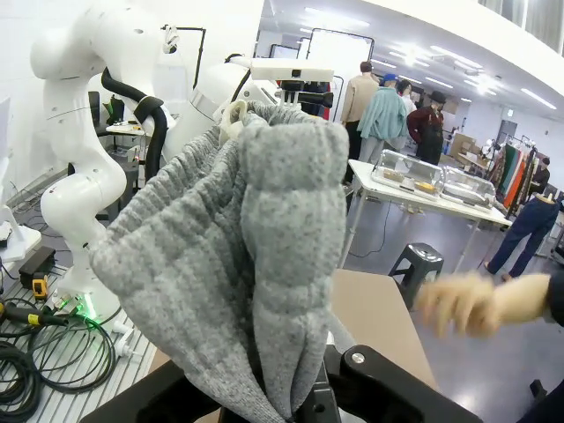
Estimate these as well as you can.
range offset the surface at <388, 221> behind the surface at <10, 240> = 2.84 metres.
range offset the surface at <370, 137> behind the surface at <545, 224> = 1.43 metres.
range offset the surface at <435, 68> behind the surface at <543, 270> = 1.76 metres.
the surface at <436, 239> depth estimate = 3.40 metres.
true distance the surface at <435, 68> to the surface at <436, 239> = 3.45 metres.
